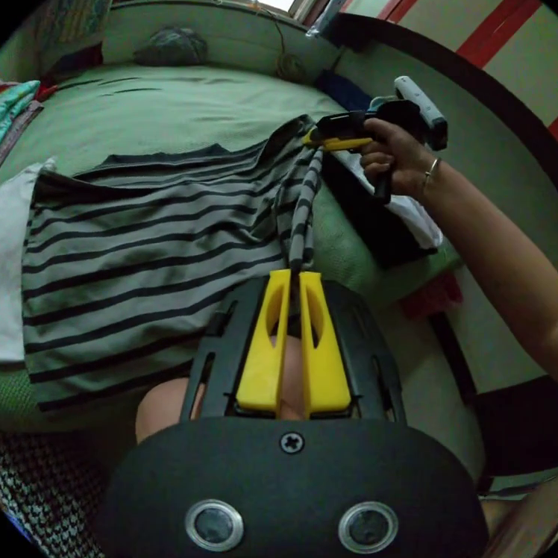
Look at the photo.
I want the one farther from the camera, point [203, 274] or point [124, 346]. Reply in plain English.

Point [203, 274] is more distant.

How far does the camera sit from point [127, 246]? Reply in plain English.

Maybe 27.1 centimetres.

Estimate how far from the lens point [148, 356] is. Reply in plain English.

The camera is 23.5 centimetres from point [148, 356].

